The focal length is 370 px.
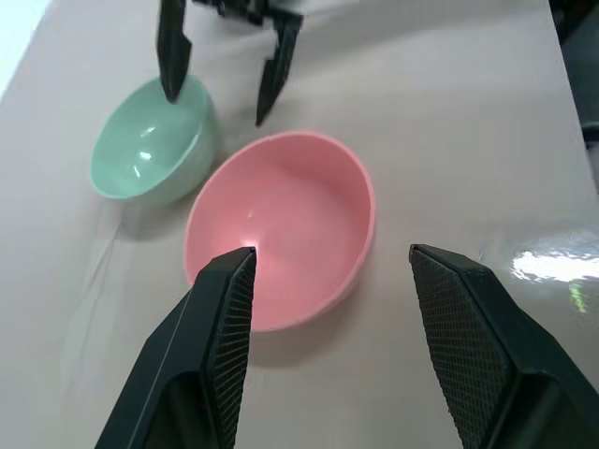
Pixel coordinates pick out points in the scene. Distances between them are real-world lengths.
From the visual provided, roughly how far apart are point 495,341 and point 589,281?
18.1 centimetres

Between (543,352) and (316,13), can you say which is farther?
(316,13)

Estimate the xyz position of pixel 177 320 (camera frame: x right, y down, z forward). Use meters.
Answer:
(-0.022, 0.017, 0.067)

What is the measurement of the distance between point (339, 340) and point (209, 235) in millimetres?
122

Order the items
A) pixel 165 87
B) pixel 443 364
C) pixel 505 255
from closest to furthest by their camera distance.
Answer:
pixel 443 364
pixel 505 255
pixel 165 87

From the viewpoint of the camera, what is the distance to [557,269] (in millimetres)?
203

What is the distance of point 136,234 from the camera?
1.173 ft

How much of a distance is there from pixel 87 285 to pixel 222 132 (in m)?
0.202

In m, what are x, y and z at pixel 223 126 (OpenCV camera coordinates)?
(-0.073, -0.095, 0.352)

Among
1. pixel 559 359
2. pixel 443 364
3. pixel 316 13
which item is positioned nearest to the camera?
pixel 559 359

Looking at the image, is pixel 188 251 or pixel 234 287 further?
pixel 188 251

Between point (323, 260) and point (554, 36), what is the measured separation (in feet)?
0.743

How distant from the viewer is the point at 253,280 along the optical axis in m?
0.097

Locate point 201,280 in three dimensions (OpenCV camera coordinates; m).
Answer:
(-0.020, 0.011, 0.076)

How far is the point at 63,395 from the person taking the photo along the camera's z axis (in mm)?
322

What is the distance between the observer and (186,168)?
30.9 centimetres

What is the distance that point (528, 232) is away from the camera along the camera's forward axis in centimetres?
21.6

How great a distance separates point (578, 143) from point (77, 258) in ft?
1.461

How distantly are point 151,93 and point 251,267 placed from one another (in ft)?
1.090

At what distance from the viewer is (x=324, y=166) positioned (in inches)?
10.36

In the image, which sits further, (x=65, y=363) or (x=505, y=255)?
(x=65, y=363)

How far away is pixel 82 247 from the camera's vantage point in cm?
38.8

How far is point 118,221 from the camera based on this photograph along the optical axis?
377 mm
